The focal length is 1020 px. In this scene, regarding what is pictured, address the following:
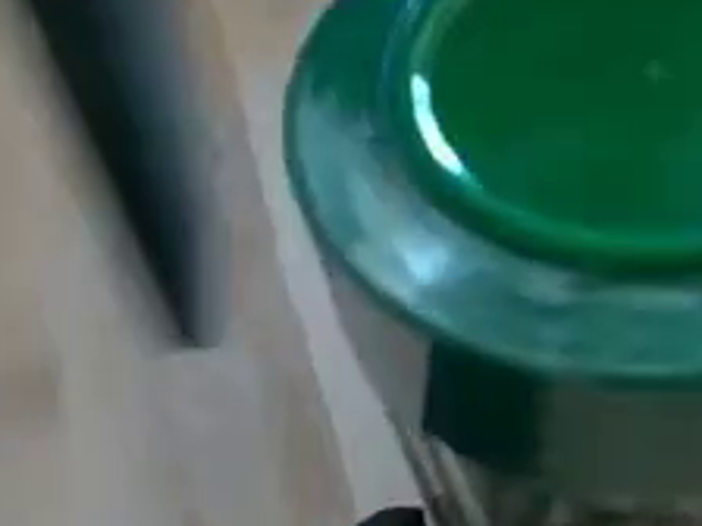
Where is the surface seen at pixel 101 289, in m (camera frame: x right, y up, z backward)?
(-0.045, -0.006, -0.210)

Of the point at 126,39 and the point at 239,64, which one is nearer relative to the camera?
the point at 126,39

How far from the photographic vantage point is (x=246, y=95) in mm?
238

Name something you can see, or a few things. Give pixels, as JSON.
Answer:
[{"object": "green lid", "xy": [662, 95]}]

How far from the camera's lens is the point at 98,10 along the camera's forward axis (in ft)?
0.400

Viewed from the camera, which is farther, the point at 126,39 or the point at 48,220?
the point at 48,220

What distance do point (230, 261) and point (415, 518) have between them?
111 millimetres

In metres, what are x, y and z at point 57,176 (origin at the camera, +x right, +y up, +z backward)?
(-0.058, 0.017, -0.234)

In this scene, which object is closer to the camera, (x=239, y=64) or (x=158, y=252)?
(x=158, y=252)

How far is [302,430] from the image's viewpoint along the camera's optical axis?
178 millimetres

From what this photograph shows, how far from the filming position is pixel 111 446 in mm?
186

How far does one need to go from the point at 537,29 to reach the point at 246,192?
0.500ft

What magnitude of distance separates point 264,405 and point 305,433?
1.0cm

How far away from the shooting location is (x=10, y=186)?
0.770 feet

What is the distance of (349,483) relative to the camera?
169mm

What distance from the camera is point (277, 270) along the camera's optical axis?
0.203 m

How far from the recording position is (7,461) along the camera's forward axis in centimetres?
18.9

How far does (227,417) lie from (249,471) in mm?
12
